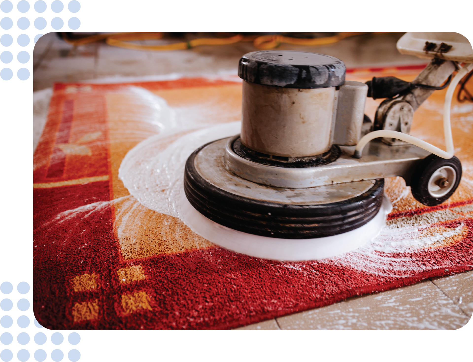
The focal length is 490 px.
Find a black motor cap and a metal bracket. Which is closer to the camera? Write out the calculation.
Black motor cap: at (292, 69), depth ≈ 100.8 cm
Metal bracket: at (411, 101), depth ≈ 119.2 cm
Depths: 100.8 < 119.2
Answer: black motor cap
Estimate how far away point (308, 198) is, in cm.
104.1
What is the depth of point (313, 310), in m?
0.94
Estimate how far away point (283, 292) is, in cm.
96.4
